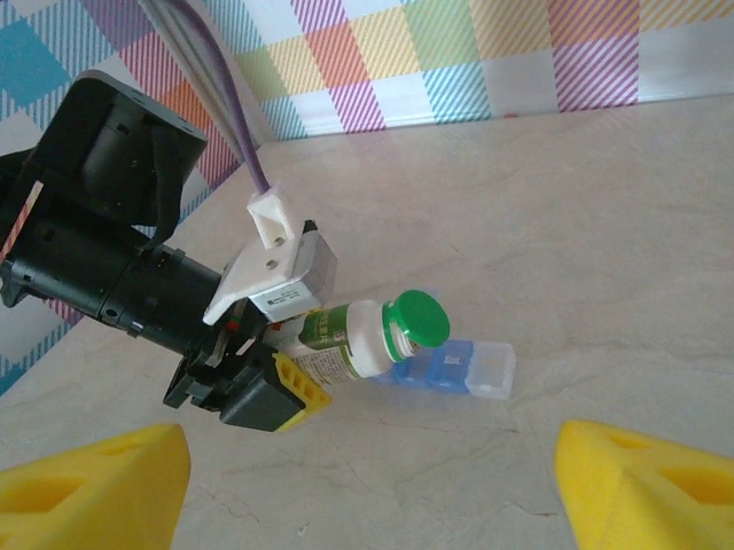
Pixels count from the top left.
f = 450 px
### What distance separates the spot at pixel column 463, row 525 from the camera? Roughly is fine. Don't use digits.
twenty-seven centimetres

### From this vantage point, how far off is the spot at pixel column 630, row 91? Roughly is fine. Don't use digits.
fifty-one centimetres

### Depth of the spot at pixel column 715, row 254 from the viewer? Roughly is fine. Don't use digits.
thirty-four centimetres

